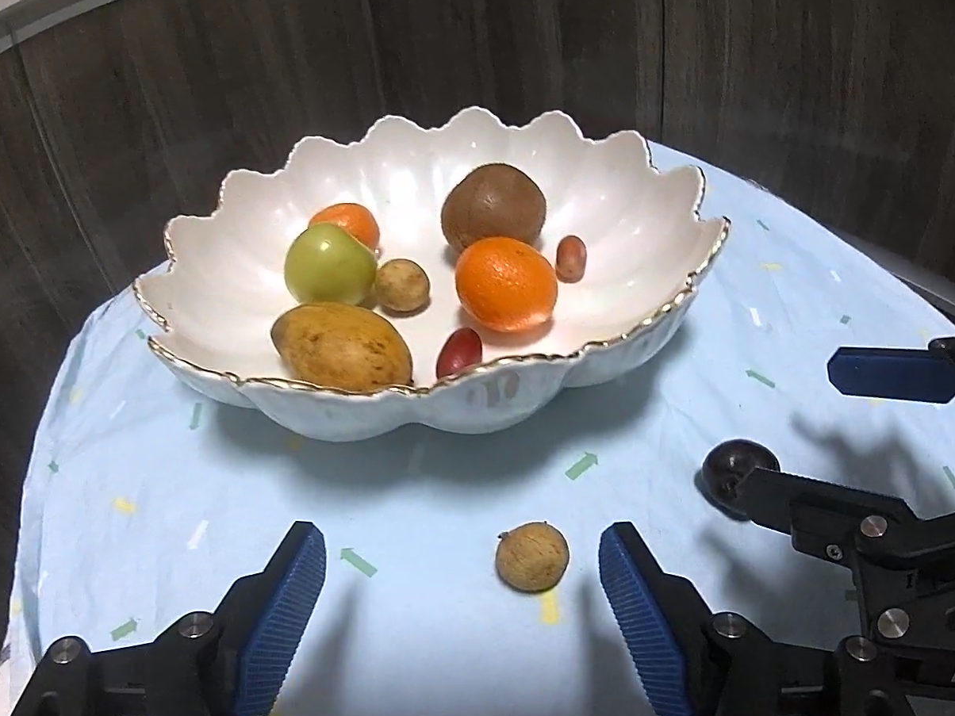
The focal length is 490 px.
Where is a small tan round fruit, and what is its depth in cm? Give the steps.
Position in the image: (531, 559)
Opposite edges: (496, 557), (569, 557)
Span in pixels = 569 - 496 = 73 px
True span ≈ 2.2 cm
Distance = focal length × true span / span in pixels = 490 × 2.2 / 73 = 14.8 cm
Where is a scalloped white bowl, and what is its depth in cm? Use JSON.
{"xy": [218, 298], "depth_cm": 23.3}
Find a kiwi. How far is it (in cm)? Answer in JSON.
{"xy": [496, 201], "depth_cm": 23.6}
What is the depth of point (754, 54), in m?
0.31
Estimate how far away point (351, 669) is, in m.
0.13
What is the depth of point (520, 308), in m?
0.20
